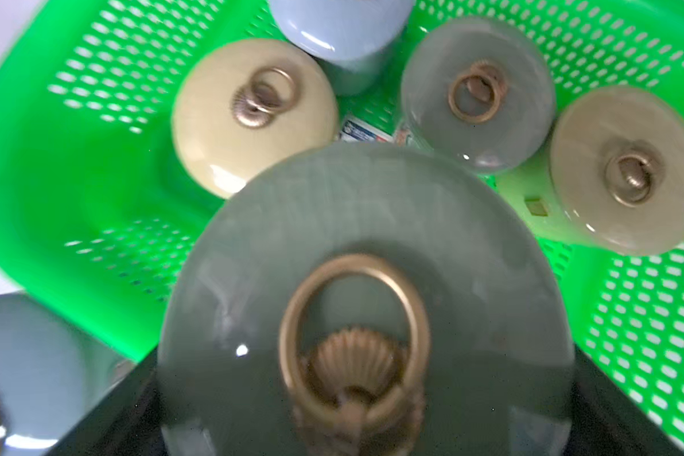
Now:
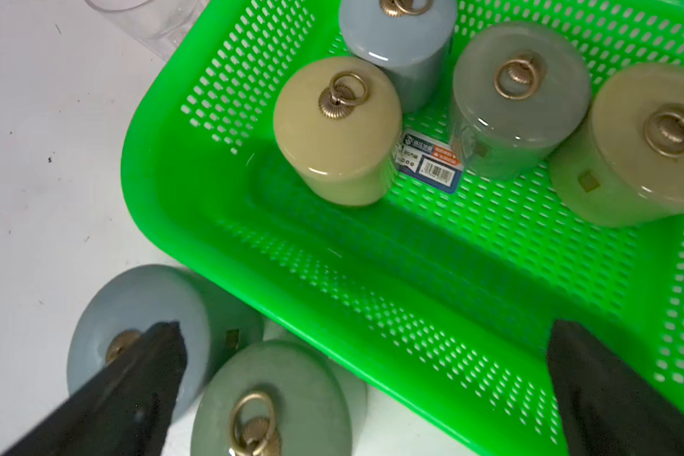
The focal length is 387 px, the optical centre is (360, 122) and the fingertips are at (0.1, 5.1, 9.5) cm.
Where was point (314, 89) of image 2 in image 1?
[227, 84]
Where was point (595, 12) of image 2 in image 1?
[570, 10]
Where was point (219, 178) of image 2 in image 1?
[110, 169]
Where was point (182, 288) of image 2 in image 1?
[53, 327]
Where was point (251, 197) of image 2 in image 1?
[158, 185]
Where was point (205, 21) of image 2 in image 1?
out of view
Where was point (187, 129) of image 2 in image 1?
[61, 112]
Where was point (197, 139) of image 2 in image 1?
[76, 123]
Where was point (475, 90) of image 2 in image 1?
[427, 101]
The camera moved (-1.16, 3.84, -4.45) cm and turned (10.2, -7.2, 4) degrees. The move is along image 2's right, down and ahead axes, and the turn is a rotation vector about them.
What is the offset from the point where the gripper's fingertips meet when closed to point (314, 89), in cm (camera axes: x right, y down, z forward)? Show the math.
Match in image 1: (227, 84)
Lens distortion: small
With the camera's turn undone = (227, 84) rotated by (-10.2, 7.2, -4) degrees = (280, 161)
Parallax in y = 161 - 89 = 72 px
Pixels from centre = 161 - 122 = 39 px
Depth = (focal length * move down - pixels from centre * move ahead) / parallax = (387 * 3.84 - 39 * (-4.45)) / 72 = (1486.08 - (-173.55)) / 72 = 1659.63 / 72 = 23.1 cm
Right of the camera ≈ -2.8 cm
Down from the camera ≈ -1.8 cm
From the fingertips = (right, down, depth) - fingertips = (-2.8, -1.8, 23.1) - (0.1, 5.1, 9.5) = (-2.9, -6.9, 13.6) cm
Between the fingers? no
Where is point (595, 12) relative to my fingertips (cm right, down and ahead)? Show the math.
Match in image 1: (570, 10)
Lens distortion: small
With the camera's turn undone = (570, 10) rotated by (-10.2, 7.2, -4) degrees = (621, 60)
Parallax in y = 60 - 12 = 48 px
Pixels from centre = 60 - 122 = -62 px
Depth = (focal length * move down - pixels from centre * move ahead) / parallax = (387 * 3.84 - (-62) * (-4.45)) / 48 = (1486.08 - 275.9) / 48 = 1210.18 / 48 = 25.2 cm
Right of the camera ≈ 15.3 cm
Down from the camera ≈ -6.7 cm
From the fingertips = (right, down, depth) - fingertips = (15.3, -6.7, 25.2) - (0.1, 5.1, 9.5) = (15.2, -11.8, 15.7) cm
Between the fingers? no
